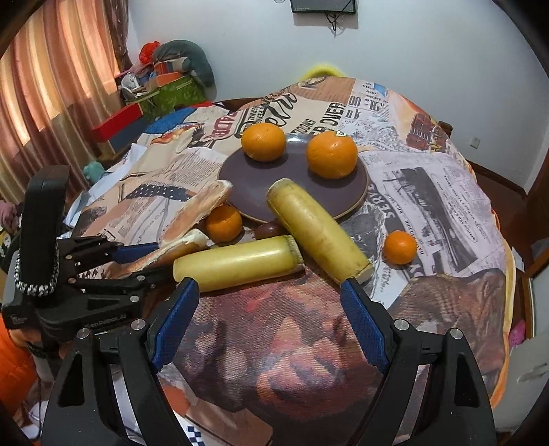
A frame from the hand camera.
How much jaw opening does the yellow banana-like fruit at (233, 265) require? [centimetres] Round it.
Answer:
3 centimetres
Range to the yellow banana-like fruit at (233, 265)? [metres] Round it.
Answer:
0.17 metres
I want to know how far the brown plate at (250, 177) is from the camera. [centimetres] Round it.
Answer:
28 centimetres
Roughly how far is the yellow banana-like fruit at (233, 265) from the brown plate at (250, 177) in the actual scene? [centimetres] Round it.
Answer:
15 centimetres
